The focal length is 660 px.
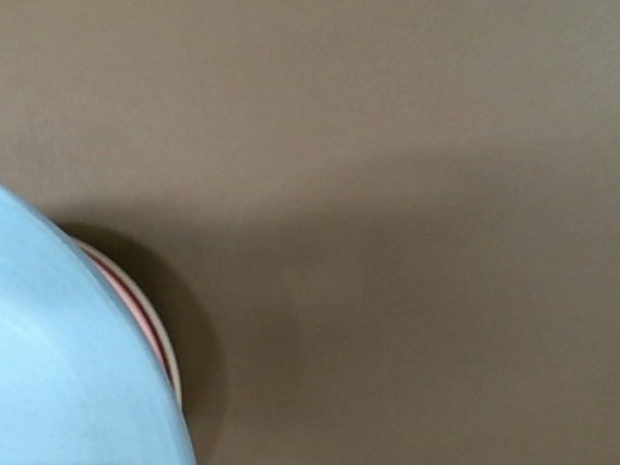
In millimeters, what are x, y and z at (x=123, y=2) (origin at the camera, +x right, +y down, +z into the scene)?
(-103, -126, 363)

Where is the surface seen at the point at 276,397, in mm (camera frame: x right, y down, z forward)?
(-20, 95, 371)

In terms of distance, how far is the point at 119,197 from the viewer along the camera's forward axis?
379 millimetres

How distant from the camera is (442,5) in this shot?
327 millimetres

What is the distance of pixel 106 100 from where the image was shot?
0.373 meters

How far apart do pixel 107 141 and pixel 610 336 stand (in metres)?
0.285

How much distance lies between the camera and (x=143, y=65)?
36.5 cm

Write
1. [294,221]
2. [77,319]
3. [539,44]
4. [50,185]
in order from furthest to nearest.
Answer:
[50,185] → [294,221] → [539,44] → [77,319]

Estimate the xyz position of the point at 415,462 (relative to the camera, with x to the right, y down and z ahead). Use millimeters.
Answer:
(58, 126, 357)

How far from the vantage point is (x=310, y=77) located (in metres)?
0.345

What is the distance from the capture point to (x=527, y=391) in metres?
0.340

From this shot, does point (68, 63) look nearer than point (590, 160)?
No

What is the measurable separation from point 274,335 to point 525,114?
0.170 m

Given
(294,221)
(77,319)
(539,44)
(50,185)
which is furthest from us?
(50,185)

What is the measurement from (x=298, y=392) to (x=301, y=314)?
0.046 meters

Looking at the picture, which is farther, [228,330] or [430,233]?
[228,330]

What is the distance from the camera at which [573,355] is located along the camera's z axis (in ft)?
1.092

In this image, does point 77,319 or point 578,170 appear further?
point 578,170

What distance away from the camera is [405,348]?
352mm

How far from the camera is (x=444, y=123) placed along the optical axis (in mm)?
333

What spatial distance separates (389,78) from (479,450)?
7.79 inches

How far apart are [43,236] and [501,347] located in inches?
10.05

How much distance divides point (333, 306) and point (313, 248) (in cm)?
3.3
